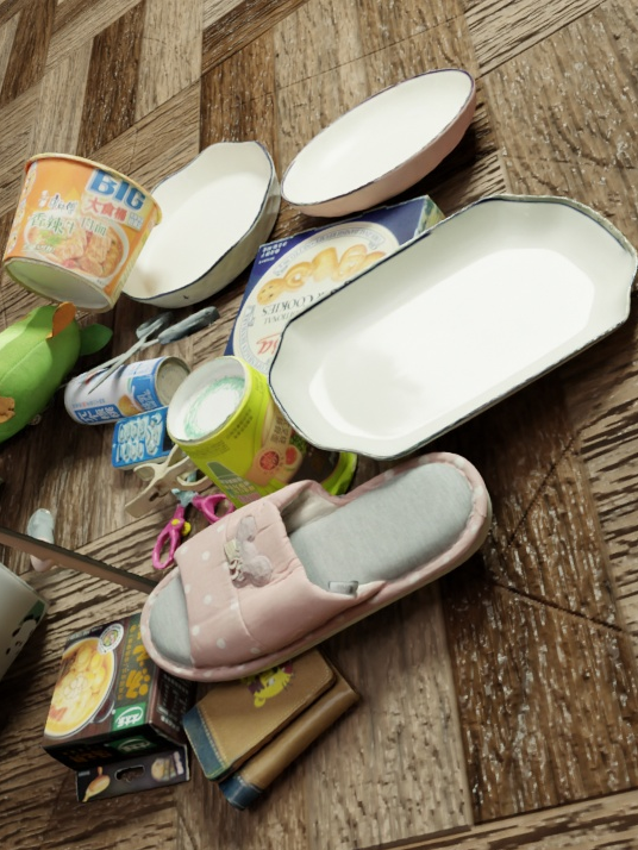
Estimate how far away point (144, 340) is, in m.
1.046
